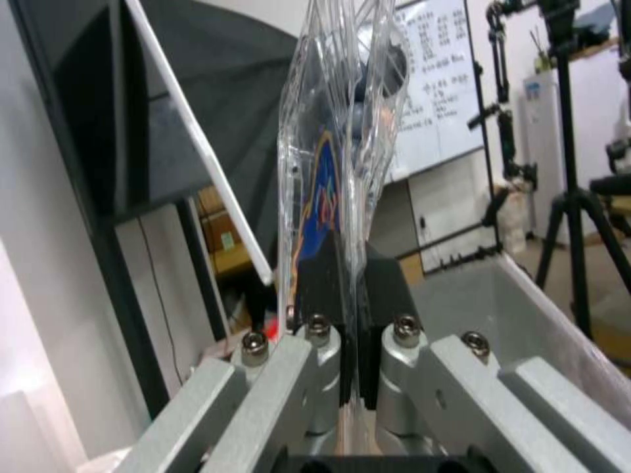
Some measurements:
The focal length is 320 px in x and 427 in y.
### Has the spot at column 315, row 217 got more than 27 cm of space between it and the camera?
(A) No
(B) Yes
(A)

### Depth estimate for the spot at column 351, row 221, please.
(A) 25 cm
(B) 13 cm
(B)

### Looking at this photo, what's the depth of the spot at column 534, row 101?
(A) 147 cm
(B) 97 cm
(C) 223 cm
(C)

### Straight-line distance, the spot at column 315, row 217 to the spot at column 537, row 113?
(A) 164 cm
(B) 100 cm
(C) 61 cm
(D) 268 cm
(D)

